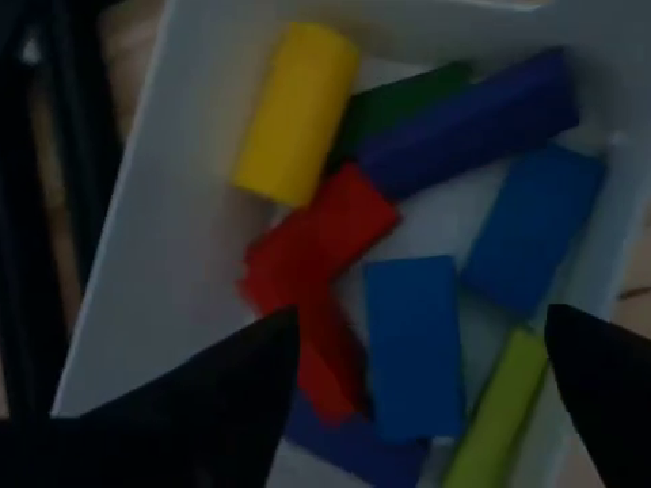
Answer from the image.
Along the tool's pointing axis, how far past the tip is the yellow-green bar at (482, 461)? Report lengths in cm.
Around 2.3 cm forward.
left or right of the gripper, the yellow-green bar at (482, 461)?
Looks like right.
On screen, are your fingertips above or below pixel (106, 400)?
In the frame, the fingertips are above pixel (106, 400).
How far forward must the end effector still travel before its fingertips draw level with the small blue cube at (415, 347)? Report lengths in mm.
22 mm.
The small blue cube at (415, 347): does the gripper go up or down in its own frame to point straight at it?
To aim directly at the small blue cube at (415, 347), the end effector must shift, in its own frame, down.
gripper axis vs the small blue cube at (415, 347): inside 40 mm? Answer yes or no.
yes
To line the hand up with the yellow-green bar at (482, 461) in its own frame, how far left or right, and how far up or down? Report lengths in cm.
The gripper should go 2.4 cm right and 6.9 cm down.
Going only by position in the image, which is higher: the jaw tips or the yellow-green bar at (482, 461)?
The jaw tips are higher in the image.
